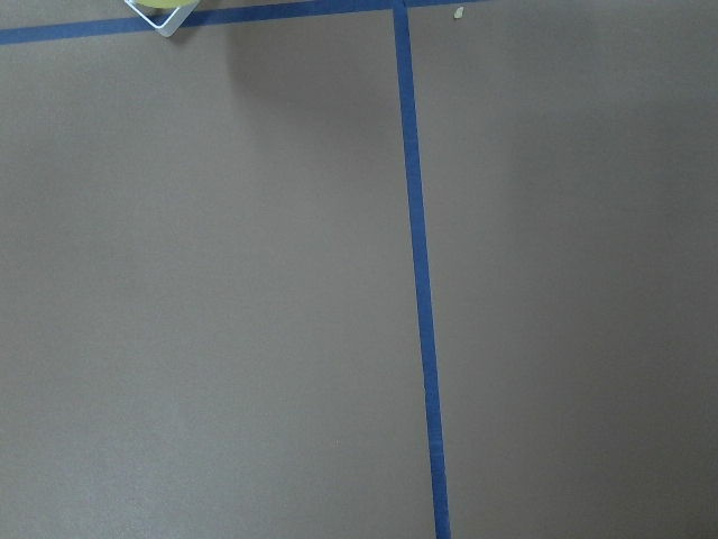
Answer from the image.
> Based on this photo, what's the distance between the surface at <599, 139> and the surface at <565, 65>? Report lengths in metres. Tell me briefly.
They're about 0.055m apart.
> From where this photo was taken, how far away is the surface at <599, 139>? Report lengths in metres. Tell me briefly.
It's 0.354m away.
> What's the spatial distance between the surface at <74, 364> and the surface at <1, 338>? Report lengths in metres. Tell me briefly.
Best guess: 0.053m.
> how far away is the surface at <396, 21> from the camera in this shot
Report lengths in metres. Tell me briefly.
Looks like 0.350m.
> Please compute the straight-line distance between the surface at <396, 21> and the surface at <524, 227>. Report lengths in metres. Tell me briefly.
0.163m or so.
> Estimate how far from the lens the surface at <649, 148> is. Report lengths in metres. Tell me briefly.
About 0.355m from the camera.
